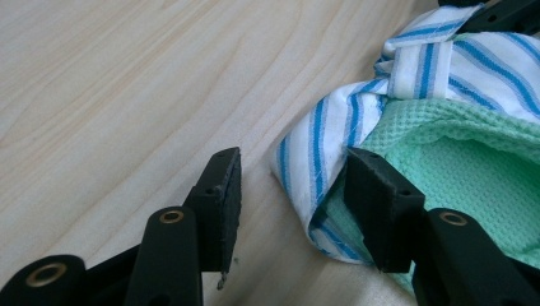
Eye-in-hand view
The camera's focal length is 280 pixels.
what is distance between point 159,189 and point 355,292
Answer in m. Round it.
0.08 metres
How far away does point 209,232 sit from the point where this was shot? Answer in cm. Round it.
7 centimetres
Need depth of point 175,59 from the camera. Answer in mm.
136 millimetres
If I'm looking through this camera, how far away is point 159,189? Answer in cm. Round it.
11 centimetres
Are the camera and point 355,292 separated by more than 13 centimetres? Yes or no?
no
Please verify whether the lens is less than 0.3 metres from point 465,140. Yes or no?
yes
